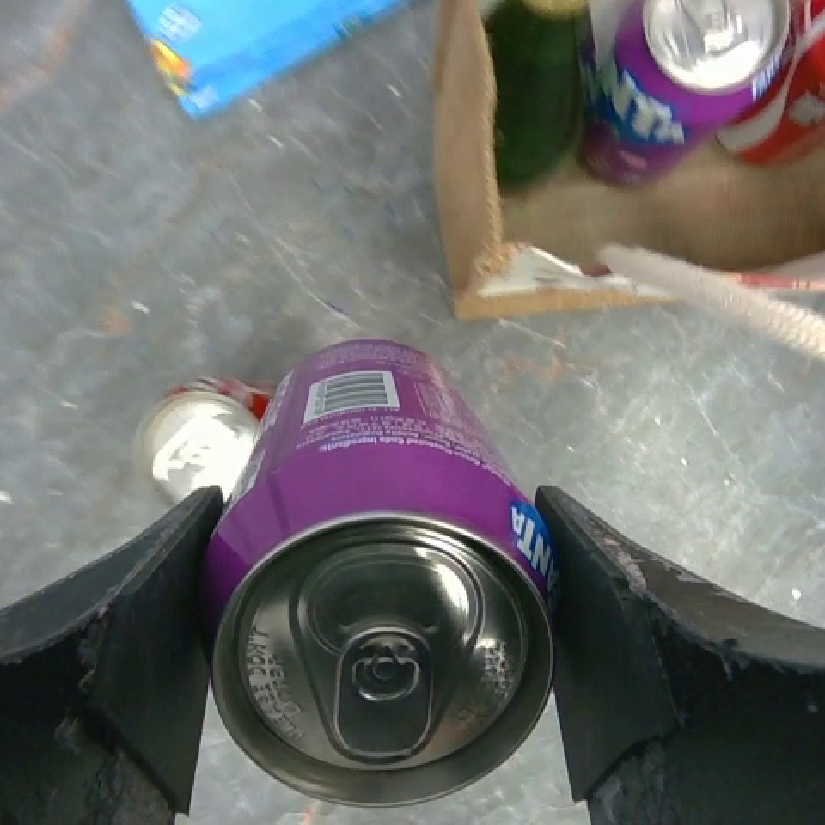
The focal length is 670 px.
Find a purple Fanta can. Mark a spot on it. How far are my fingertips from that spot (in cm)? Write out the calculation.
Where the fingertips would meet: at (383, 498), depth ≈ 14.9 cm
Purple Fanta can: at (380, 571), depth ≈ 10.2 cm
Ahead = object depth - fingertip depth = 10.2 - 14.9 = -4.7 cm
Right of the fingertips ≈ 0.0 cm
Down from the fingertips ≈ 0.5 cm
Total distance = sqrt(ahead^2 + right^2 + down^2) = sqrt((-4.7)^2 + 0.0^2 + 0.5^2) = 4.7 cm
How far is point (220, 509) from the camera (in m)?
0.133
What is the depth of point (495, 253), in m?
0.223
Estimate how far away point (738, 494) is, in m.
0.370
